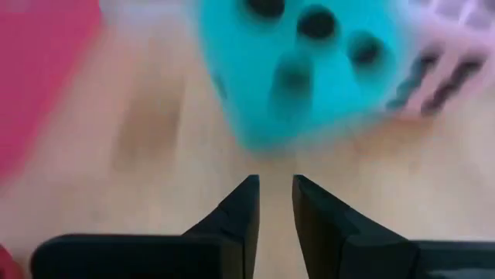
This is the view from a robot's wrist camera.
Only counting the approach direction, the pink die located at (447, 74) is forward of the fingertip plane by 0.09 metres.
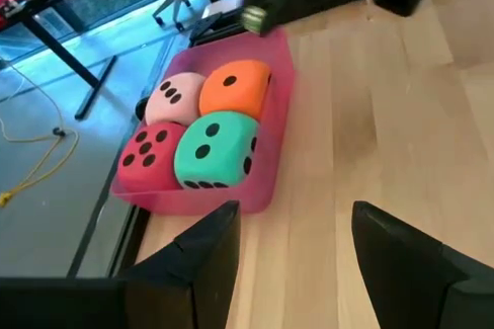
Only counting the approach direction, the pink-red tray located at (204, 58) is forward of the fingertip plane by 0.40 metres.
